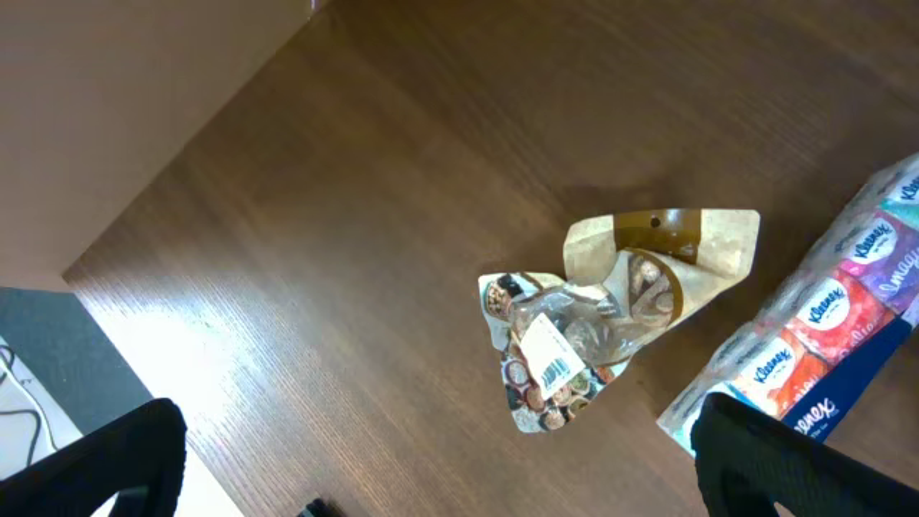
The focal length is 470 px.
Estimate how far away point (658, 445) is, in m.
0.367
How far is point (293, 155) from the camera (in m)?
0.466
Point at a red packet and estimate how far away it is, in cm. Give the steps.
Position in the image: (843, 315)
Endpoints: (811, 349), (867, 289)
Size in pixels = √((867 - 811)² + (349 - 289)²) = 82 px
Real size ≈ 5.5 cm
Depth = focal length · real size / size in pixels = 470 · 5.5 / 82 = 31.5 cm
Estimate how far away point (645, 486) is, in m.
0.363
